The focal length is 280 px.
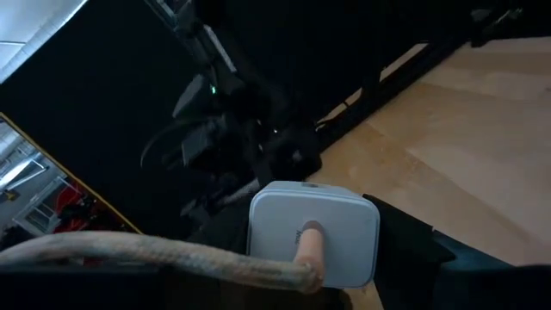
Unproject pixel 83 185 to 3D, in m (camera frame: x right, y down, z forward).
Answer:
(-0.904, 0.130, 1.283)

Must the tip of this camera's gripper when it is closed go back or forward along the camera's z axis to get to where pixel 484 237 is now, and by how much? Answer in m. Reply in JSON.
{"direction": "forward", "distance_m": 0.139}

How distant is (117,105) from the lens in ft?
3.716

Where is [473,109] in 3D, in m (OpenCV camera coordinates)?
(0.278, -0.068, 0.393)

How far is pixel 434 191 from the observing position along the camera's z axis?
12.86 inches

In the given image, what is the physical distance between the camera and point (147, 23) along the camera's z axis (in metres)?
1.038

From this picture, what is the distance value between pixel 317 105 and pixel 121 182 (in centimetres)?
94.7

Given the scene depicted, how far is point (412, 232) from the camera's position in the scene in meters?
0.072

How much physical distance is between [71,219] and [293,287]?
9.577 ft

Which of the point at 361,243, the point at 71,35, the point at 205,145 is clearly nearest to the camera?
the point at 361,243

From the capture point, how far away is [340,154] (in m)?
0.568

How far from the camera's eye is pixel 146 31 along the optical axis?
1046 millimetres

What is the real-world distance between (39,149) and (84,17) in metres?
0.608

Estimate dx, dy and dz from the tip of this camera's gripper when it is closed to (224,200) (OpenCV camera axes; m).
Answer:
(-0.074, 0.032, 0.225)

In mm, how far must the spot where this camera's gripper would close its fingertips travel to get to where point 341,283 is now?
33

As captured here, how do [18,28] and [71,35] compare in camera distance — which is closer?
[71,35]

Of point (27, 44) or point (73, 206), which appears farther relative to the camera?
point (27, 44)

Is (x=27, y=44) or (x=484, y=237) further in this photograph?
(x=27, y=44)

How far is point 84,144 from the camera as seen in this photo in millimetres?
1191

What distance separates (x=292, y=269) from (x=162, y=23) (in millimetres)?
1193

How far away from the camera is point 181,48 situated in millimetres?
1070

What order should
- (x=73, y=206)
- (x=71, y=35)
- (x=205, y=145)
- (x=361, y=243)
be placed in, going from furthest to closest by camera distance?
1. (x=73, y=206)
2. (x=71, y=35)
3. (x=205, y=145)
4. (x=361, y=243)

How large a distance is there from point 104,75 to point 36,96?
303 millimetres

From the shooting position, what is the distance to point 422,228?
0.075m

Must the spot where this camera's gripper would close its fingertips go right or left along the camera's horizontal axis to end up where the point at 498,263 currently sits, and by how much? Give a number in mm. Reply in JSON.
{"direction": "right", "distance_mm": 37}

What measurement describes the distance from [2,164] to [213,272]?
5522mm

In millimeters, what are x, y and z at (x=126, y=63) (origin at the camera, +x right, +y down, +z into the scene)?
(-591, -368, 1078)
